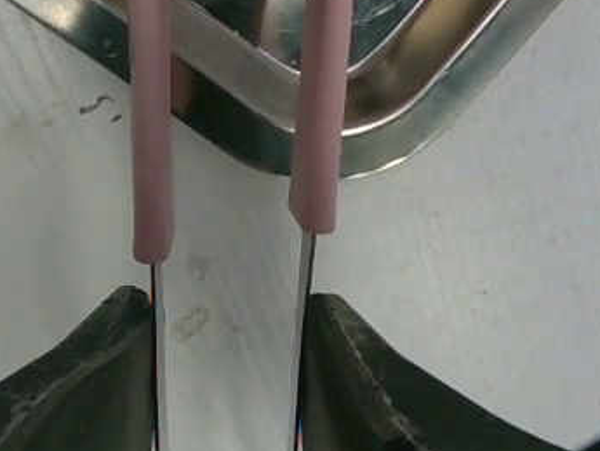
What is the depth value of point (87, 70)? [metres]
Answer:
0.164 m
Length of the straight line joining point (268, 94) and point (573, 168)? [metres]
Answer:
0.079 m
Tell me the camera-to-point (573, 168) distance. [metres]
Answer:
0.191 m
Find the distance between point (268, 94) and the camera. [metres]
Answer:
0.167 m
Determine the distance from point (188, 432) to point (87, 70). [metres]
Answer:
0.106 m
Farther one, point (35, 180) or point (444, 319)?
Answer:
point (444, 319)
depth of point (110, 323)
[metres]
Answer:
0.115 m
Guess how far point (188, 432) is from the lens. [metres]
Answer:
0.212 m
